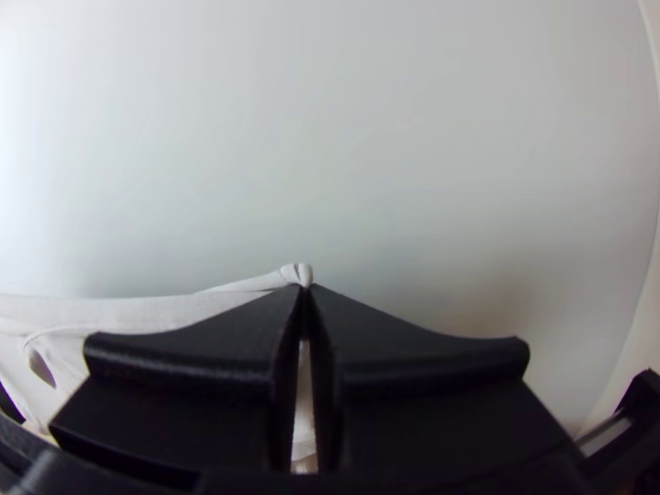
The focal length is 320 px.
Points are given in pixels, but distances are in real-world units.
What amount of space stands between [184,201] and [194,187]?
0.051 feet

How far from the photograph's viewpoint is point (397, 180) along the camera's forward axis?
0.821ft

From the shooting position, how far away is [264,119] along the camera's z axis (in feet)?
0.771

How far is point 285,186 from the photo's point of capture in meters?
0.250

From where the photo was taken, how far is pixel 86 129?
0.751 ft

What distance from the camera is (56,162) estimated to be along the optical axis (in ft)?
0.776

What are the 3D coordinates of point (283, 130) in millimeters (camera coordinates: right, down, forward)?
(-36, -93, 238)

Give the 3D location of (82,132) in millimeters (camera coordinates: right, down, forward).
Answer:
(-248, -108, 230)

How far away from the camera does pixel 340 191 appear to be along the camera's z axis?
9.91 inches

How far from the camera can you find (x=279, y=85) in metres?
0.228

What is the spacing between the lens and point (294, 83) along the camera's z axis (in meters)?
0.228

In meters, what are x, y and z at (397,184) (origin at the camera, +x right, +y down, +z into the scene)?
(0.055, -0.050, 0.251)

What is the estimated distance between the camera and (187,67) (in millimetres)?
220

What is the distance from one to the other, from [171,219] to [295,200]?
11.3cm
